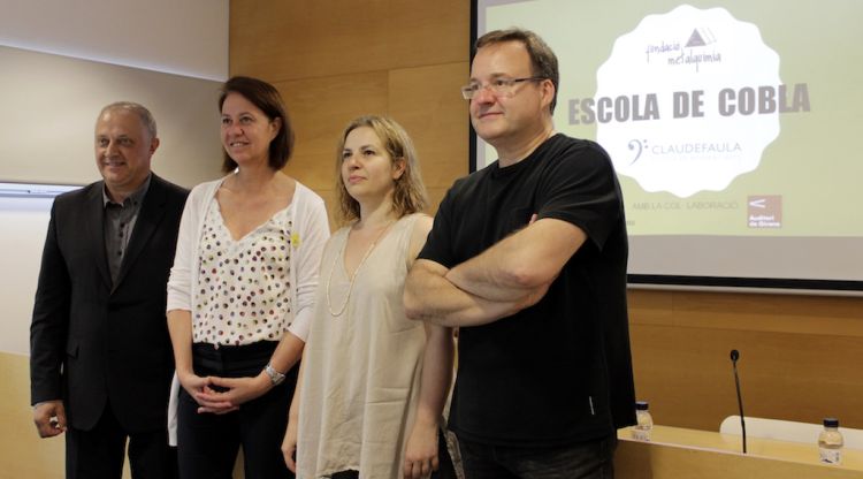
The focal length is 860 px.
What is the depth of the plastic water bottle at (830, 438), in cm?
218.5
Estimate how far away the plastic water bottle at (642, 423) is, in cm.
259.2
